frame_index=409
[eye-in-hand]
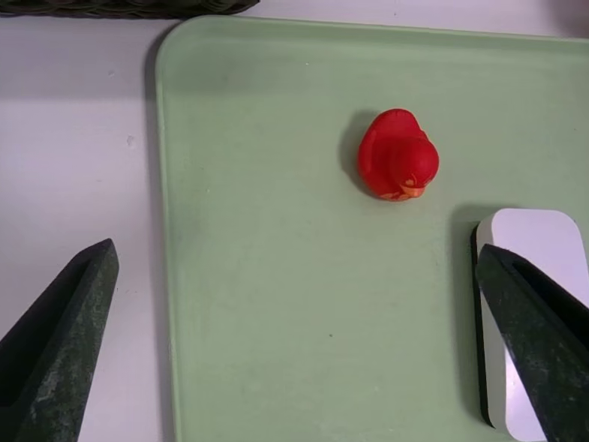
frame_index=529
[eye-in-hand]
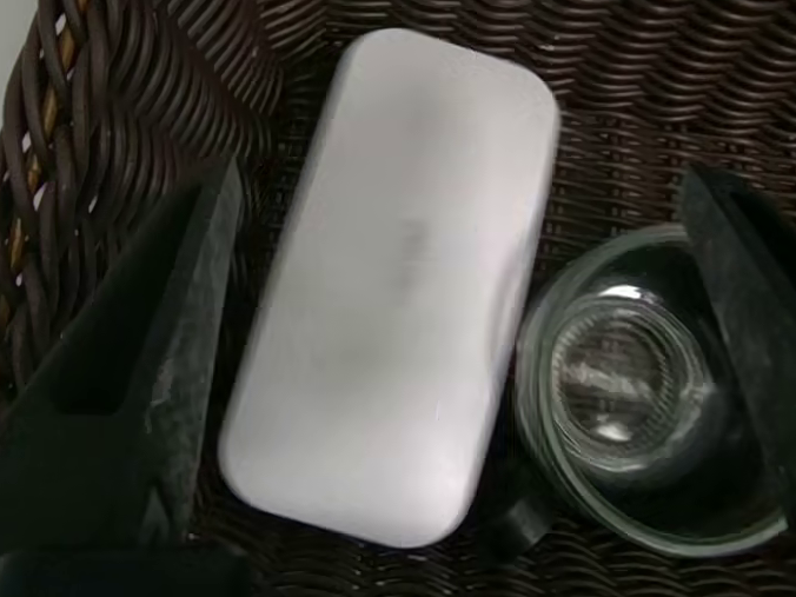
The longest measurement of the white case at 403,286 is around 13.2 centimeters.
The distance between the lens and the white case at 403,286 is 19.8 centimeters.
